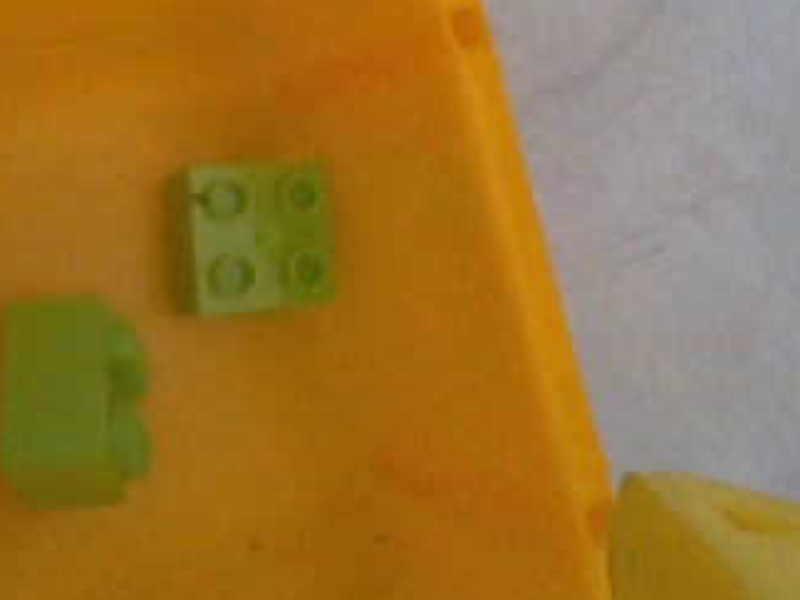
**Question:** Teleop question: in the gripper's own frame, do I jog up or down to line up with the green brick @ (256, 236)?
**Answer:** Down

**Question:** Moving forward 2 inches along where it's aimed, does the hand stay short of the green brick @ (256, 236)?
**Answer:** Yep

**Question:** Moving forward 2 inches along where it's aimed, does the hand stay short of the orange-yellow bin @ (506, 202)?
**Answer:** Yep

